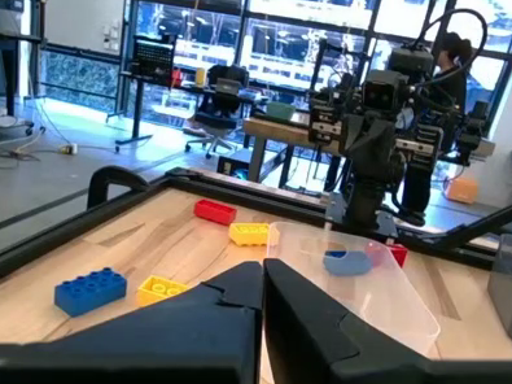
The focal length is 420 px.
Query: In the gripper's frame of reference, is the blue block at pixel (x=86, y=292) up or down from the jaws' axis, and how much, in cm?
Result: Target offset 16.3 centimetres down.
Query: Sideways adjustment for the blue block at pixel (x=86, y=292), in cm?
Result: It's 14.3 centimetres to the left.
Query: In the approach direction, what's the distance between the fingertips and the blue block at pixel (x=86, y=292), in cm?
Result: 25.6 centimetres ahead.
